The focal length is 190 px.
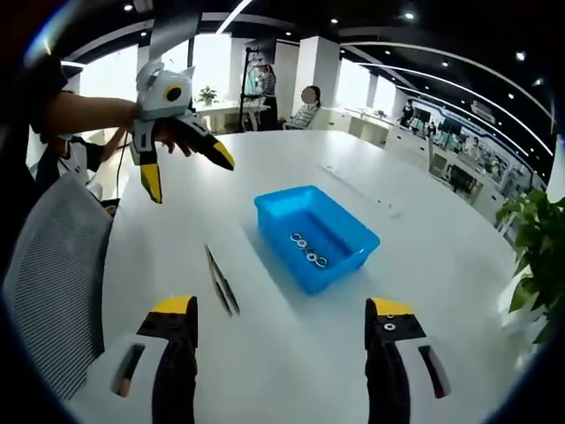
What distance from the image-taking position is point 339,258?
272mm

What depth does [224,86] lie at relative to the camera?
2.859 meters

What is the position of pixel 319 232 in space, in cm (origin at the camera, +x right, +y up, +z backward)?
(6.1, -2.9, -31.5)

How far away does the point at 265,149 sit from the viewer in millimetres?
641

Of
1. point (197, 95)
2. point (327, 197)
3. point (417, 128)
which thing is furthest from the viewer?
point (417, 128)

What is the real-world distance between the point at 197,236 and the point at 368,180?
489 millimetres

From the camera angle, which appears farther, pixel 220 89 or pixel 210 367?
pixel 220 89

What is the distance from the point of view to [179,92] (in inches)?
7.14

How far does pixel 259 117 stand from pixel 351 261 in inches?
98.92

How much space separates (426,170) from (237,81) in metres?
3.564

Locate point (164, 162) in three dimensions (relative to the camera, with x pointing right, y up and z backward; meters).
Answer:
(-0.400, 0.180, -0.516)

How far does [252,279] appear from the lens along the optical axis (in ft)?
0.763

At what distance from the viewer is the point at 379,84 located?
4030mm

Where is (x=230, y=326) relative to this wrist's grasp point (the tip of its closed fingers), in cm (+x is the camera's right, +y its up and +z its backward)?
(-6.4, -6.3, -5.2)

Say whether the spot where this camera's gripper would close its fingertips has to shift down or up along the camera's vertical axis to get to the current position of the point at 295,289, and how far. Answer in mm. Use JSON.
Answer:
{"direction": "down", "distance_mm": 33}

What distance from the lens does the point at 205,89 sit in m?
2.402

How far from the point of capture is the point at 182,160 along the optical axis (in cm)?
52.5

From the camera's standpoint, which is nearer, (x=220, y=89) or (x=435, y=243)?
(x=435, y=243)

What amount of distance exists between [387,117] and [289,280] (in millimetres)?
5822

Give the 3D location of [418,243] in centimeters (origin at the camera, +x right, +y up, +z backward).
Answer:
(28.1, -5.8, -31.5)

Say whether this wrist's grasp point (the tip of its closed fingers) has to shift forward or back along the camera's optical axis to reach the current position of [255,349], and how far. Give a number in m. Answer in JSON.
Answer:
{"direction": "forward", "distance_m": 0.034}

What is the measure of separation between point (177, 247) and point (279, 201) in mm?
186

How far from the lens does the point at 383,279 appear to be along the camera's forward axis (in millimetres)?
245

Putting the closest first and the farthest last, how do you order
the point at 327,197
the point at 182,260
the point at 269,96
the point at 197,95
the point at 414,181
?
the point at 182,260
the point at 327,197
the point at 414,181
the point at 269,96
the point at 197,95

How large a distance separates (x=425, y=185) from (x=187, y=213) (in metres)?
0.814

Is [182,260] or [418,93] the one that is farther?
[418,93]

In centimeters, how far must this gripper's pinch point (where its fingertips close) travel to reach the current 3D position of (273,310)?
9.2
